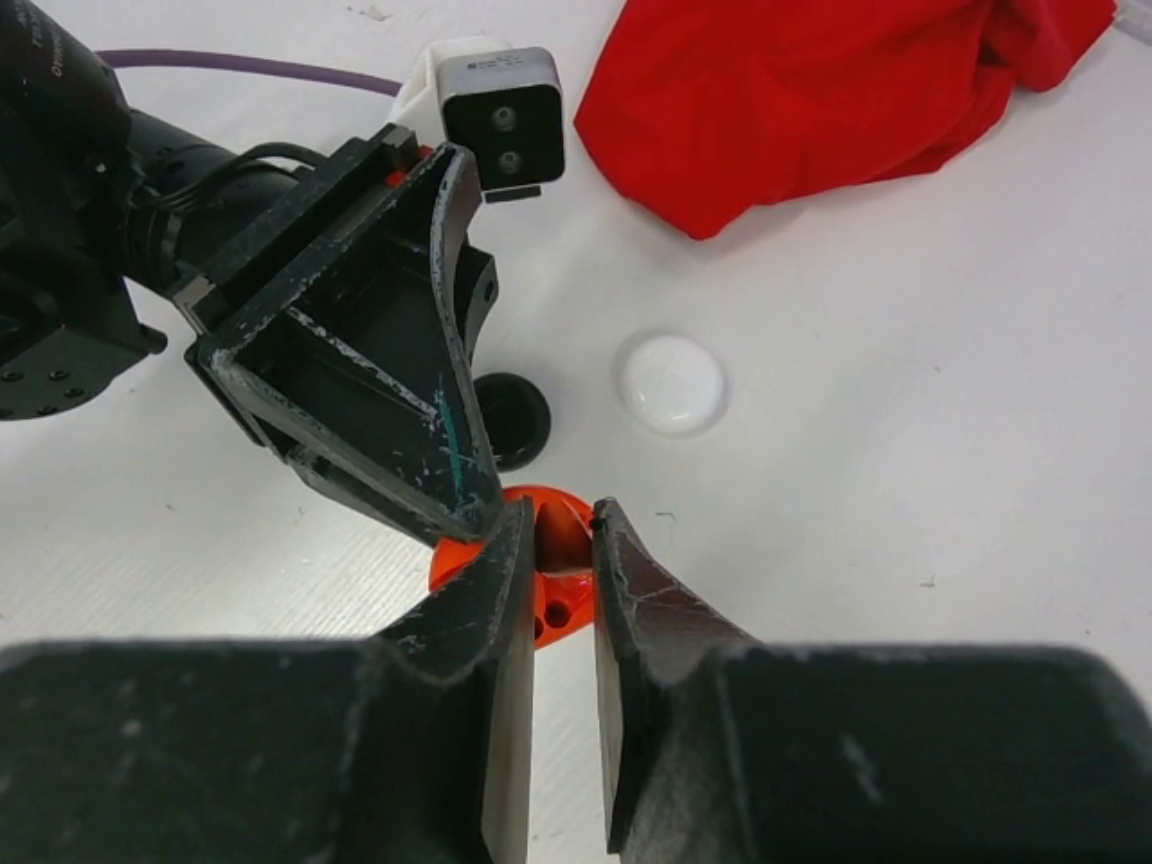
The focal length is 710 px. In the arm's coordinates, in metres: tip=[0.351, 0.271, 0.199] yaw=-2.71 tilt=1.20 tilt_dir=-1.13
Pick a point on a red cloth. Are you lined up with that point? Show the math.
Red cloth: at (726, 107)
Spot straight below the gripper: (567, 513)
Offset right in the picture ≈ 0.074 m
Offset up in the picture ≈ 0.235 m
Picture right, in the arm's axes = (cos(yaw), sin(yaw)) = (cos(-2.71), sin(-2.71)) = (-0.908, -0.418)
Picture up, in the arm's axes = (-sin(yaw), cos(yaw)) = (0.418, -0.908)
Move = offset right · picture right + offset up · picture up = 0.074 · (-0.908, -0.418) + 0.235 · (0.418, -0.908) = (0.031, -0.244) m
Goal = tip + move = (0.351, 0.271) + (0.031, -0.244) = (0.382, 0.027) m
Distance to move = √(0.031² + (-0.244)²) = 0.246 m
Lined up (within 0.02 m)? 0.246 ≥ 0.02, so no
